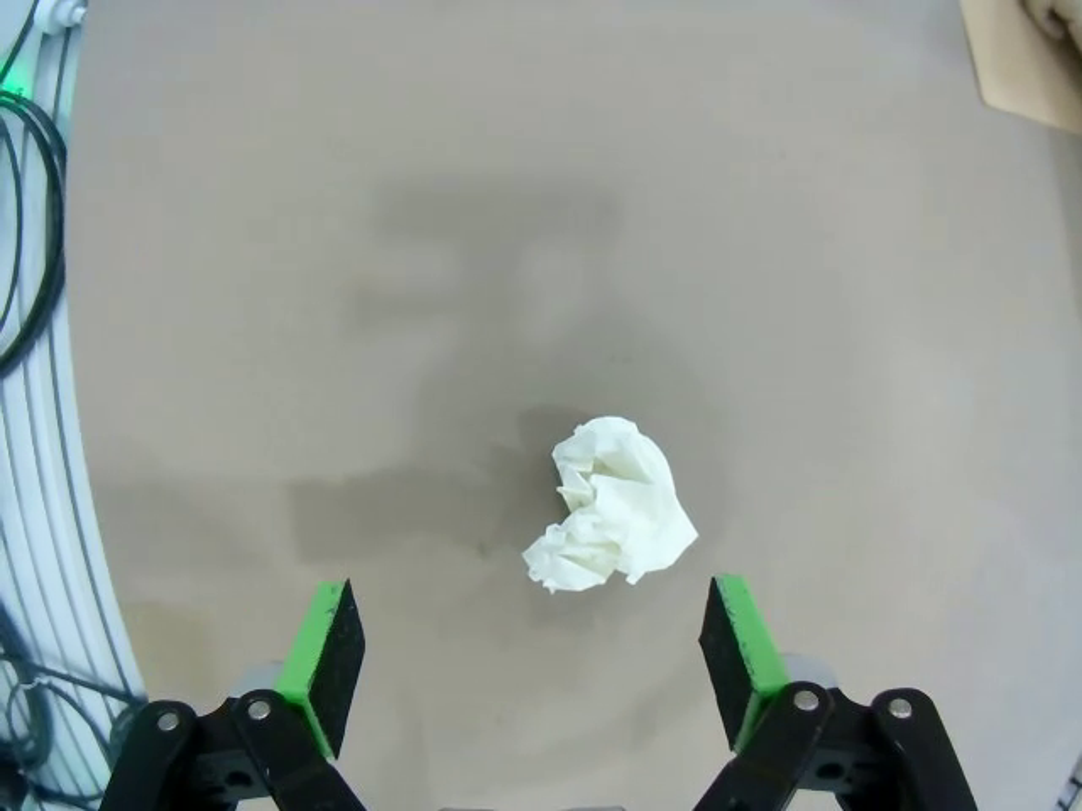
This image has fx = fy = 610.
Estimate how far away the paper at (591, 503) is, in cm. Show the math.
Physical size ≈ 4.5 cm
Edge pixels: (565, 440), (619, 570)
Size in pixels = √((619 − 565)² + (570 − 440)²) = 141 px
Depth = focal length × physical size / size in pixels = 610 × 4.5 / 141 = 19.5 cm
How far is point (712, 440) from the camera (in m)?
0.215
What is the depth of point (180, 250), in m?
0.186
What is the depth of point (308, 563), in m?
0.209
